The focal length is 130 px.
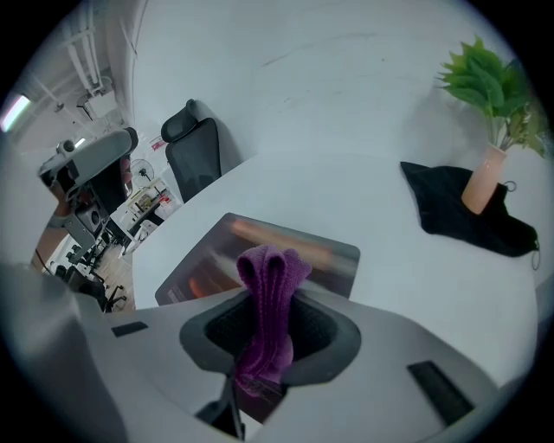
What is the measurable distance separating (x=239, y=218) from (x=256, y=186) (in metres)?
0.12

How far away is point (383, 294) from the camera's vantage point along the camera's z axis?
100mm

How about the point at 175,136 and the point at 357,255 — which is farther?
the point at 175,136

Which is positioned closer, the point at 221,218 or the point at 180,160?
the point at 221,218

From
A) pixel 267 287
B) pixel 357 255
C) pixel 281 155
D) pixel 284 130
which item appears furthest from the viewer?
pixel 281 155

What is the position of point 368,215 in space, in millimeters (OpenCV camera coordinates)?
(136, -10, 170)

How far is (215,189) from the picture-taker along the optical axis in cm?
37.8

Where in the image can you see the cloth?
(268, 277)

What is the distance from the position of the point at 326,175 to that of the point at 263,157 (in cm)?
30.4

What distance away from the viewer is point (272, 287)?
9.3 centimetres

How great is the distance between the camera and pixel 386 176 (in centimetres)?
22.3

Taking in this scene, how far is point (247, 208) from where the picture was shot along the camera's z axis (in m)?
0.25

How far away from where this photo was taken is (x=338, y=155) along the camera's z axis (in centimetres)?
33.7

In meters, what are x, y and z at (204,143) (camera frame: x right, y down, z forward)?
(-0.372, -0.414, 0.573)

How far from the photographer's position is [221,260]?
0.18 meters

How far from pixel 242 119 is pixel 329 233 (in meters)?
0.56

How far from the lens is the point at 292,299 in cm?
9.1

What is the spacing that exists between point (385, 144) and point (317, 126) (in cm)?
19.4
